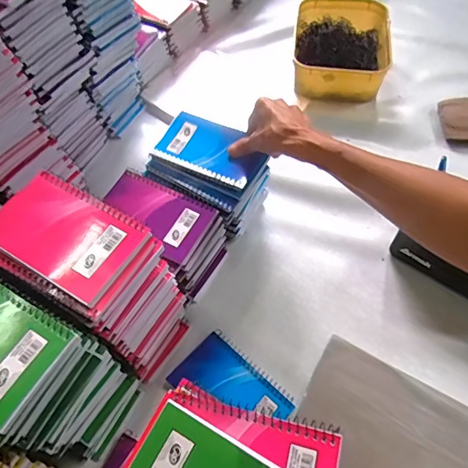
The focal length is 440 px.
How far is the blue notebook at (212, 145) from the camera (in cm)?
56.7
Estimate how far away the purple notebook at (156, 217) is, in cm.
52.1
